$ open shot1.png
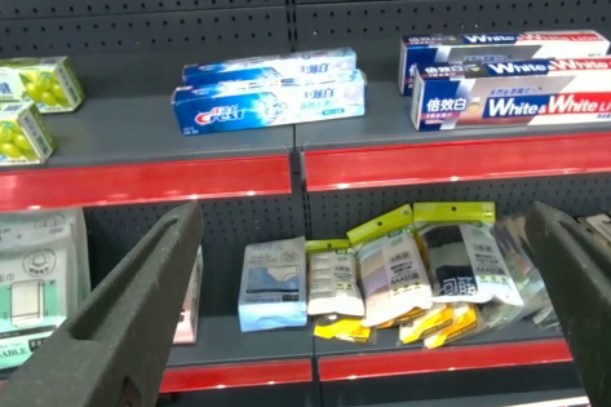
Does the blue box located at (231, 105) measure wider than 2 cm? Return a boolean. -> true
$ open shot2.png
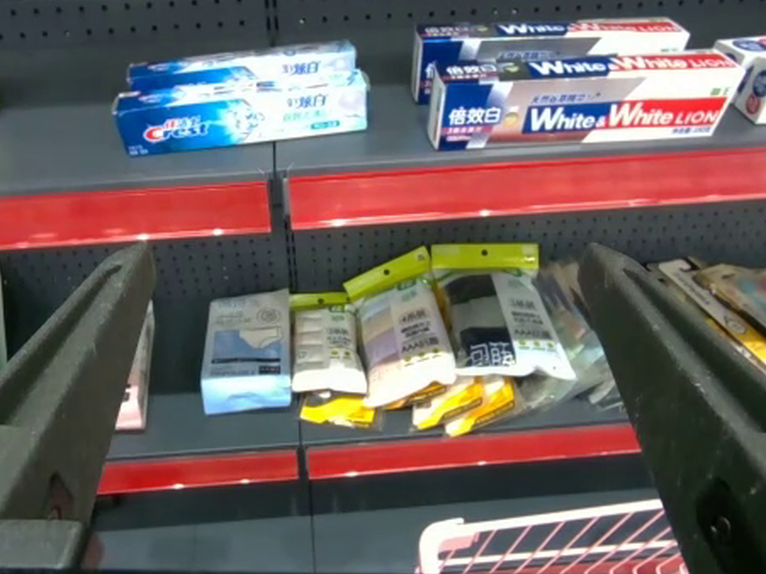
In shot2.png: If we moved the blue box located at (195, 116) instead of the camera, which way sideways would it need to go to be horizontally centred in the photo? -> right
